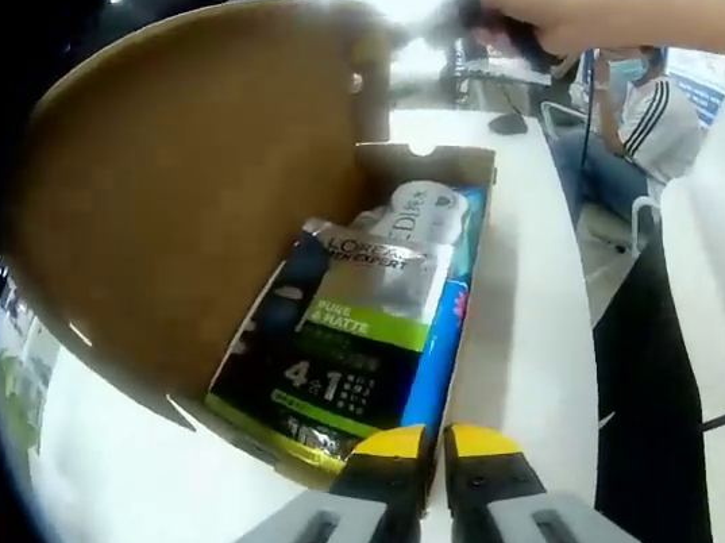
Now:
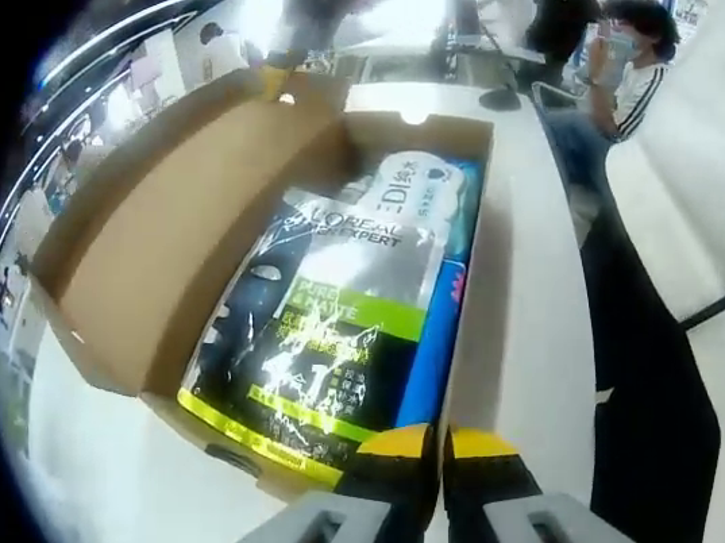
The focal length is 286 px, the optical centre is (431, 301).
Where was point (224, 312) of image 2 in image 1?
[251, 327]
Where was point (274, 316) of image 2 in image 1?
[295, 330]
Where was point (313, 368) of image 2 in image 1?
[329, 375]
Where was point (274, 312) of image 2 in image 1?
[295, 327]
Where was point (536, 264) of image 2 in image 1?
[540, 282]
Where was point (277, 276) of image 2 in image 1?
[298, 295]
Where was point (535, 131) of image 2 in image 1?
[542, 155]
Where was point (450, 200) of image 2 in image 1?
[455, 226]
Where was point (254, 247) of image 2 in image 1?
[277, 270]
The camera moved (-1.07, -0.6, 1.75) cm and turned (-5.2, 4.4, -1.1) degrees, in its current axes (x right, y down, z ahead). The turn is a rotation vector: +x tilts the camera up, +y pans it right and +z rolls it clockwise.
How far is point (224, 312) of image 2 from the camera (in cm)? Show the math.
In image 1: (251, 327)
Lens distortion: too large to triangulate
Depth by eye ≈ 13.5 cm
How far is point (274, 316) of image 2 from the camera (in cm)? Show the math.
In image 1: (295, 330)
Lens distortion: too large to triangulate
Depth by eye ≈ 13.6 cm
